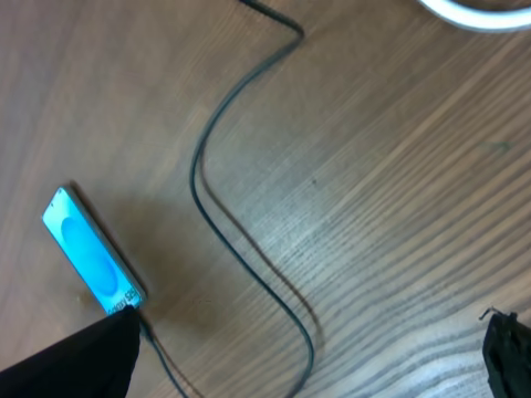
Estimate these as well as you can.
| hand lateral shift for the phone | left 9.0 inches |
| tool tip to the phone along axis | 9.3 inches |
